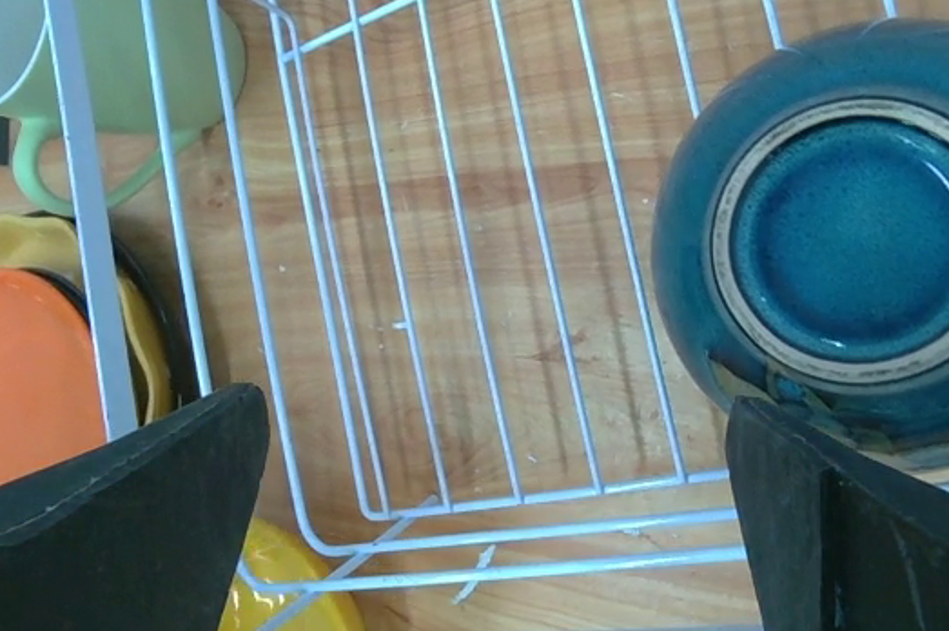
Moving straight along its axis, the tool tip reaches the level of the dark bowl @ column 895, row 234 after 3.4 centimeters.
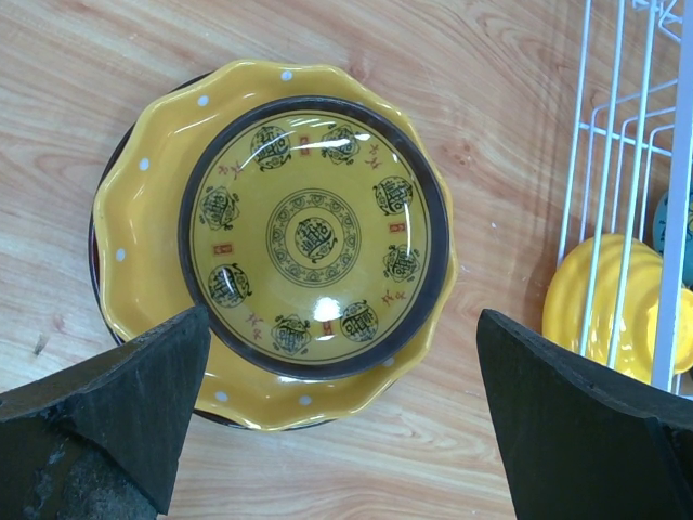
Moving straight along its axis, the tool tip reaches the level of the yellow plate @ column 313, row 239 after 9.4 centimeters.
